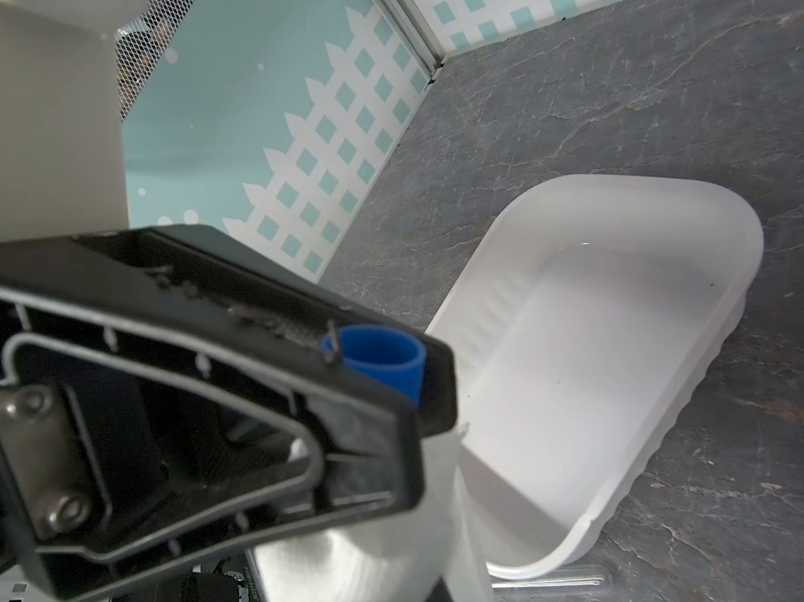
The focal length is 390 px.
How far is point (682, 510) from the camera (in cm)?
22.3
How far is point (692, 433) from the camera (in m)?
0.23
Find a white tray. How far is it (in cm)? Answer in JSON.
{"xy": [587, 316], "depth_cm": 30.0}
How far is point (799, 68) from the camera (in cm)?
26.9
